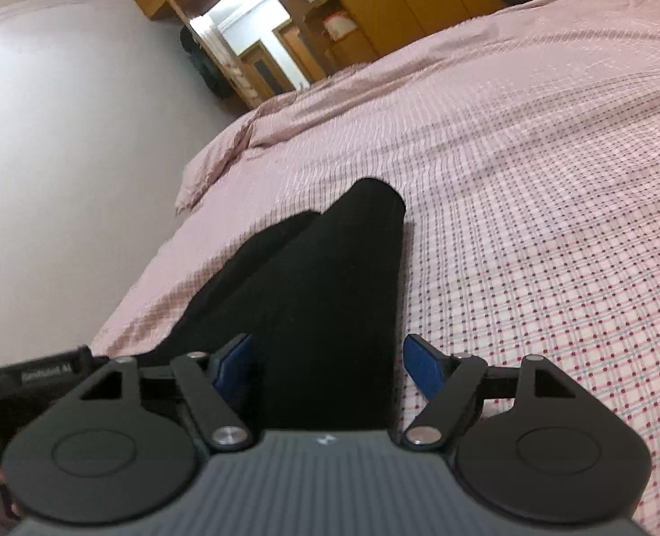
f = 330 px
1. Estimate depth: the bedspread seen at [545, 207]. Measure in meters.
0.168
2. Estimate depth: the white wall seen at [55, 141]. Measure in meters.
1.344
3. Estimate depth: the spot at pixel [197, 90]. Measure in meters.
2.493
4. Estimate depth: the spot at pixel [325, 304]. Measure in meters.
0.143
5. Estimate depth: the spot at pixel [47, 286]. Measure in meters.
1.220
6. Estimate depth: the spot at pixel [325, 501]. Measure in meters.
0.042
